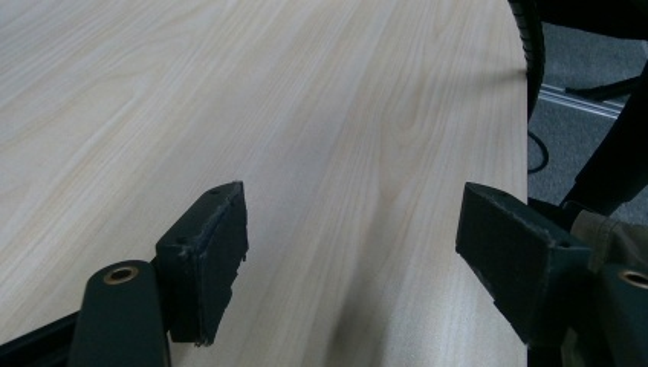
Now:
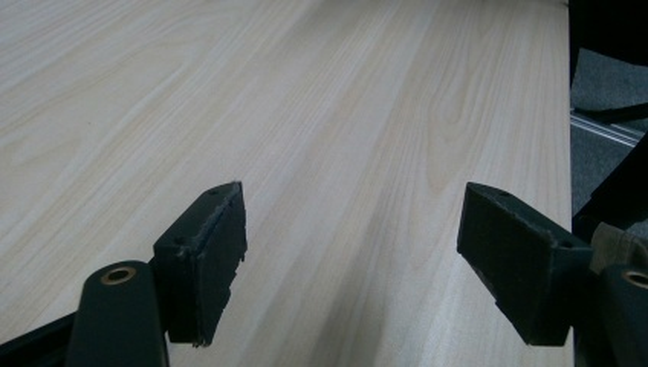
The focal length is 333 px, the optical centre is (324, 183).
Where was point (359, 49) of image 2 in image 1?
[312, 62]
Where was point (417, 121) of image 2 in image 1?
[370, 130]
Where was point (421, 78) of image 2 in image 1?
[374, 86]
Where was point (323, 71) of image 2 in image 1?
[275, 88]
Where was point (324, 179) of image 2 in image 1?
[274, 200]
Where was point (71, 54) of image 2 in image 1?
[21, 95]
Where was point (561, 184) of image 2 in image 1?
[517, 181]
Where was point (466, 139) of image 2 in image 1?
[420, 144]
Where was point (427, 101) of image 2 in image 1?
[380, 109]
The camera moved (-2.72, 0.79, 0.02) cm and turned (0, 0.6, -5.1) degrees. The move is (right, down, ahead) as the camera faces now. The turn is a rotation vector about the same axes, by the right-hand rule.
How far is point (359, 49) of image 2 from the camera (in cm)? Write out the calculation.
In image 1: (312, 62)
Lens distortion: small
Without the rotation = (312, 62) rotated by (0, -0.6, 5.1) degrees = (319, 61)
Parallax in x = 319 - 359 = -40 px
Pixels from centre = 319 - 324 = -5 px
Depth = (focal length * move right - pixels from centre * move ahead) / parallax = (333 * (-2.72) - (-5) * 0.02) / (-40) = (-905.76 - (-0.1)) / (-40) = -905.66 / (-40) = 22.6 cm
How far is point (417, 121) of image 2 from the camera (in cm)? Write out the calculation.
In image 1: (370, 130)
Lens distortion: small
Without the rotation = (370, 130) rotated by (0, -0.6, 5.1) degrees = (371, 134)
Parallax in x = 371 - 417 = -46 px
Pixels from centre = 371 - 324 = 47 px
Depth = (focal length * move right - pixels from centre * move ahead) / parallax = (333 * (-2.72) - 47 * 0.02) / (-46) = (-905.76 - 0.94) / (-46) = -906.7 / (-46) = 19.7 cm
